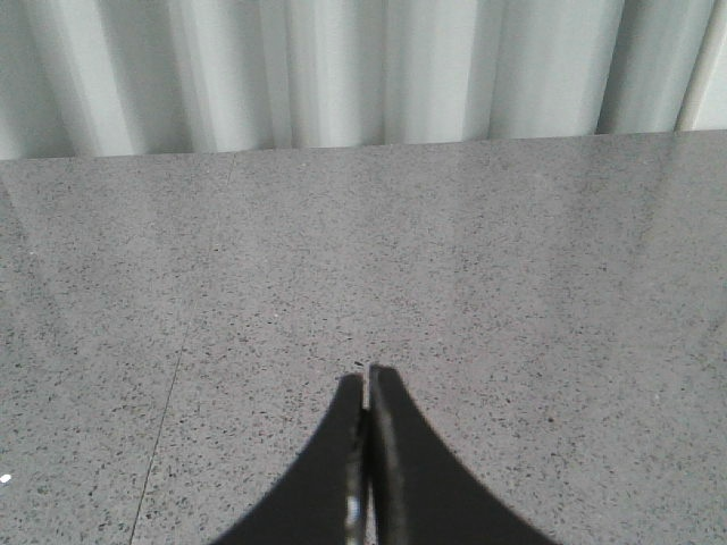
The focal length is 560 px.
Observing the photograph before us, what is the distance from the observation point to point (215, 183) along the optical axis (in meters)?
0.60

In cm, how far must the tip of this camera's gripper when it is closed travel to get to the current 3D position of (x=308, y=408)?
24.8

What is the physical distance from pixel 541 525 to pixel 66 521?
247 mm

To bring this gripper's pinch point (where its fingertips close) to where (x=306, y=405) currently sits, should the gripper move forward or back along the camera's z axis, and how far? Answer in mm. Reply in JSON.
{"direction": "forward", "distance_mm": 239}

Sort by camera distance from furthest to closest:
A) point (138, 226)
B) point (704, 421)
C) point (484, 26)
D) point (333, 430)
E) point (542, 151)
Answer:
point (542, 151), point (484, 26), point (138, 226), point (704, 421), point (333, 430)

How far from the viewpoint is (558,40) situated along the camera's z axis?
2.086ft

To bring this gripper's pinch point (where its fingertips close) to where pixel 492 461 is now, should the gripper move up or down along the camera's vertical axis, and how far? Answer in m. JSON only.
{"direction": "down", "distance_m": 0.084}

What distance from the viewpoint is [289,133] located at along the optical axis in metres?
0.69

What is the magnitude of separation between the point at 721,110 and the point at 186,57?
0.64m

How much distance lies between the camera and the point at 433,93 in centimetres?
65.7

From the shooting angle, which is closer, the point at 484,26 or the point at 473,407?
the point at 473,407

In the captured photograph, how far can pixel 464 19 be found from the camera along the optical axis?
1.997 feet

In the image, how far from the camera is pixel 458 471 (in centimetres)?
7.6

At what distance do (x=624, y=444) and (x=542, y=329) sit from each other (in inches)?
3.95

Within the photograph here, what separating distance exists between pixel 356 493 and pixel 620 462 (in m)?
0.30

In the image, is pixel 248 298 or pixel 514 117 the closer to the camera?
pixel 248 298

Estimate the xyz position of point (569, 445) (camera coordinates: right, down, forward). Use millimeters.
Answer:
(123, 109, 331)

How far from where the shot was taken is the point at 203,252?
496 mm

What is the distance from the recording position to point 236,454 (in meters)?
0.33

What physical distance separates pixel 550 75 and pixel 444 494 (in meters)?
0.67

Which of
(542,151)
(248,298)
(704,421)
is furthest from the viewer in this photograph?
(542,151)

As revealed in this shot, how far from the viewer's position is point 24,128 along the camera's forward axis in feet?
2.14

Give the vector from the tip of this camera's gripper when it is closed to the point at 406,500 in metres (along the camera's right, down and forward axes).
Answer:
(0.003, -0.002, -0.047)

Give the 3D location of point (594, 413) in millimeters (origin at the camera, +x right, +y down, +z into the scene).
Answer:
(145, 96, 349)

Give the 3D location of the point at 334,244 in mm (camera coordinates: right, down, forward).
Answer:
(-23, -13, 504)

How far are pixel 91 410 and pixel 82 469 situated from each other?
0.142 ft

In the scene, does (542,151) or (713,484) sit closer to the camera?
(713,484)
